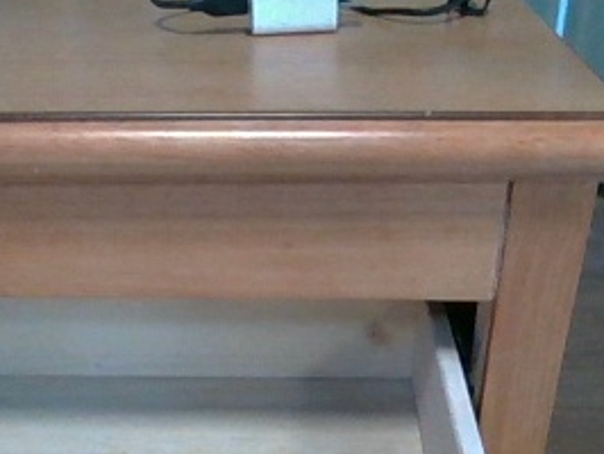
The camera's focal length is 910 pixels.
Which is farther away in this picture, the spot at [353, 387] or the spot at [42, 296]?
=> spot at [353, 387]
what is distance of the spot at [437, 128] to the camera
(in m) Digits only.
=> 0.379
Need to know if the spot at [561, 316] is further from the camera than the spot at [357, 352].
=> Nope
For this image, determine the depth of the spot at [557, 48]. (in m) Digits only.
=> 0.474
